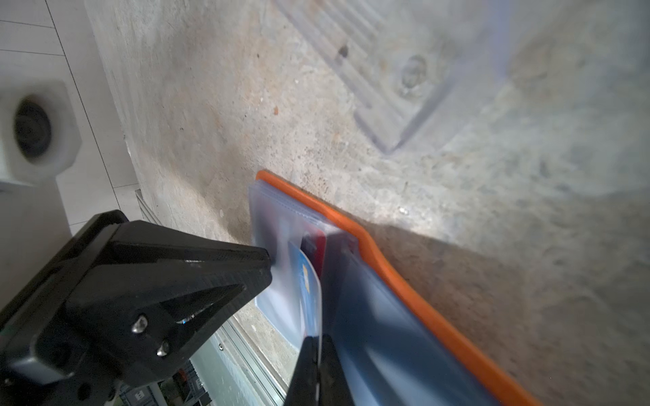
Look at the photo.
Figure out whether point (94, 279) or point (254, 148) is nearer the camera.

Point (94, 279).

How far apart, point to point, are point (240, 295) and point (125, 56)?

13.0 in.

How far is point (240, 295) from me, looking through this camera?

5.0 in.

